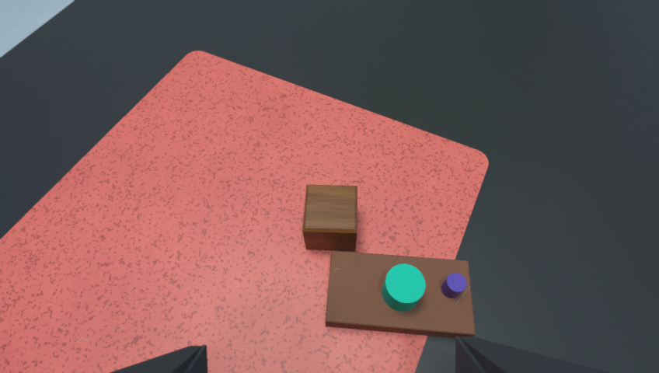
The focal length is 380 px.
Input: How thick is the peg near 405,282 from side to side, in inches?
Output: 0.7
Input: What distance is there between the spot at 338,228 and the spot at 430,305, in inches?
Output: 2.4
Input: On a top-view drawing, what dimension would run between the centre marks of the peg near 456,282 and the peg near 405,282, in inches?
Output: 1.0
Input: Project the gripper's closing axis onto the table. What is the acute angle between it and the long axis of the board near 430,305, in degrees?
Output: 7
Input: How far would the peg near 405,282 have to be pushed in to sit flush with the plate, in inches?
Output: 0.7
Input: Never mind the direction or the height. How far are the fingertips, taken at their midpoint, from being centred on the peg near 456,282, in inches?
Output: 2.9
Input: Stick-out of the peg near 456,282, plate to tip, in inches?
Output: 0.5
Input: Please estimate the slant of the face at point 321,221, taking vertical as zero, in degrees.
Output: 90
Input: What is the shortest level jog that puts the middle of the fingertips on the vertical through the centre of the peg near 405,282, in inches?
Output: 2.1
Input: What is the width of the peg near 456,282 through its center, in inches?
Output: 0.4
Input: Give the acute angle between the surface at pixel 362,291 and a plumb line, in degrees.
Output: 90
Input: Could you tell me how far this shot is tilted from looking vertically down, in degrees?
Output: 31
